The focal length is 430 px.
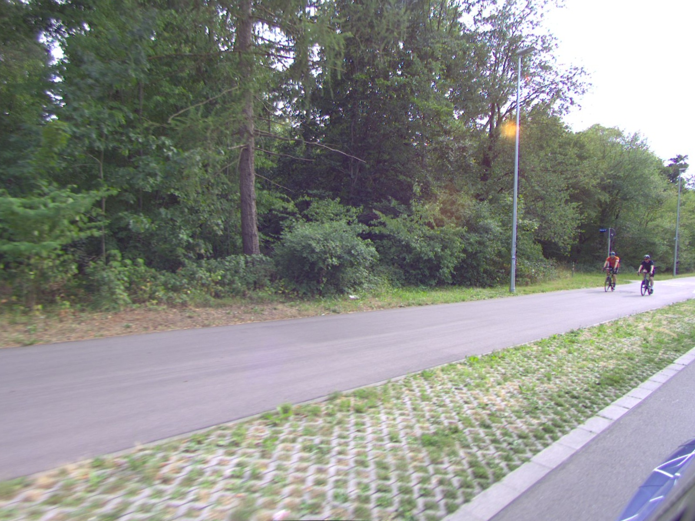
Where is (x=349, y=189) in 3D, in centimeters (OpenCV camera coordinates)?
(5, -304, 1926)

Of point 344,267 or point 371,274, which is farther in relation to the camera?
point 371,274

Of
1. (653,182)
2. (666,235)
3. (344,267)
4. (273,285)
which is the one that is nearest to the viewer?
(273,285)

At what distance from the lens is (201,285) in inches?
379

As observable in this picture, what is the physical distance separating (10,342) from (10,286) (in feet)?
6.88

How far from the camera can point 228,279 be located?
9.90m

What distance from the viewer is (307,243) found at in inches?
427

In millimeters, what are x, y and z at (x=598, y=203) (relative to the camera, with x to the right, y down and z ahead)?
(22537, -4958, 40225)

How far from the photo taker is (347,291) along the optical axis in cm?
1208

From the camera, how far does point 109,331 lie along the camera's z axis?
6.63m

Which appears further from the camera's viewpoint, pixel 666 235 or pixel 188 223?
pixel 666 235

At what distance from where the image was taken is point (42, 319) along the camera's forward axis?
675 centimetres

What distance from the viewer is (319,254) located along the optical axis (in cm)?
1078

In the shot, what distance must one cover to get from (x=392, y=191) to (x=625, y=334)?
11760mm

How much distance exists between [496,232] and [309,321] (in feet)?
39.1

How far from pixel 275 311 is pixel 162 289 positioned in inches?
95.4

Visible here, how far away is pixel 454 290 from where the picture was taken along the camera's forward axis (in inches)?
598

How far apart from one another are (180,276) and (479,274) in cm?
1235

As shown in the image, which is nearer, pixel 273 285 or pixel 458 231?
pixel 273 285

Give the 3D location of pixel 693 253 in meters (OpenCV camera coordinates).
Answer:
(31.55, -0.64, 41.43)

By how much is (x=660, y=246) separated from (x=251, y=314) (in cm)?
3853

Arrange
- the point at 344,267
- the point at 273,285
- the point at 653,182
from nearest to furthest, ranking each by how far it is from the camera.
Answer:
the point at 273,285 < the point at 344,267 < the point at 653,182

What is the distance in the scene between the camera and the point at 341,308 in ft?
33.2
